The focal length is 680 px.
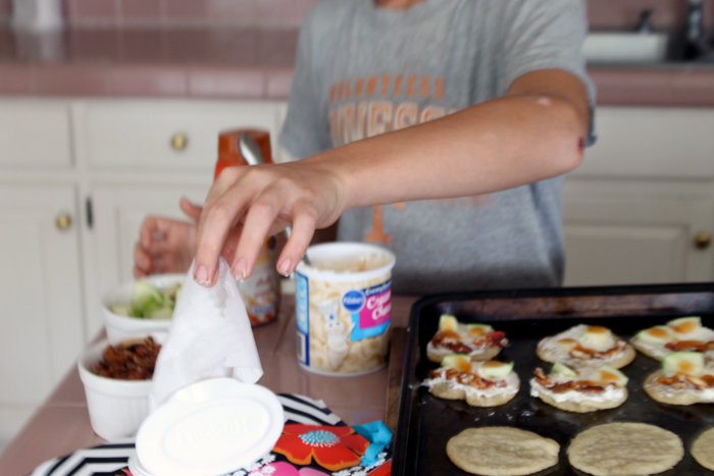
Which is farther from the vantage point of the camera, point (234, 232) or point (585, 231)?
point (585, 231)

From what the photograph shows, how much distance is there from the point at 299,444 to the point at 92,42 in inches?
73.4

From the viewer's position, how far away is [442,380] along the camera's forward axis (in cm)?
70

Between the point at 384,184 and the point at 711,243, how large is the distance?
1.37 m

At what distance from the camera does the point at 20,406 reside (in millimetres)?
1950

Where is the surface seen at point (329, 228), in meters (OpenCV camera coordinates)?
(-0.05, -0.02, 1.21)

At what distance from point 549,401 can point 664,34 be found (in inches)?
70.6

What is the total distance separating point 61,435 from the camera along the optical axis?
65cm

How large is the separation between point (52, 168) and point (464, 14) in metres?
1.25

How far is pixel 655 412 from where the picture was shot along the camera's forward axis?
0.67m

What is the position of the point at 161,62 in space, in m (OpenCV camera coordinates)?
(-0.50, -0.45, 1.72)

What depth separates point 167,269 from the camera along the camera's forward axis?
93 cm

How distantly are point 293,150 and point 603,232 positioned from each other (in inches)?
35.4

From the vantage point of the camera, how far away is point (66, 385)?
0.74 m

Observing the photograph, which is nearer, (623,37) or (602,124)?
(602,124)

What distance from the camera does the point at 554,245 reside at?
1063 mm

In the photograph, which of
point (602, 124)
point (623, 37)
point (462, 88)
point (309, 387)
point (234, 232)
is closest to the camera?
point (234, 232)

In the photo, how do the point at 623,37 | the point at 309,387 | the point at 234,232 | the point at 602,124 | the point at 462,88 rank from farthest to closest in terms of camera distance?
the point at 623,37, the point at 602,124, the point at 462,88, the point at 309,387, the point at 234,232

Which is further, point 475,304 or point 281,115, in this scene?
point 281,115

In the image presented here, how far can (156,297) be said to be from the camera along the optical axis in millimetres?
809

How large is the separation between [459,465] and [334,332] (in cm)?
21

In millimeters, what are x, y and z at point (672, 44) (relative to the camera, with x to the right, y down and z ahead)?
(960, -589, 2059)

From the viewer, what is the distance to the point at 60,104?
1.74 metres
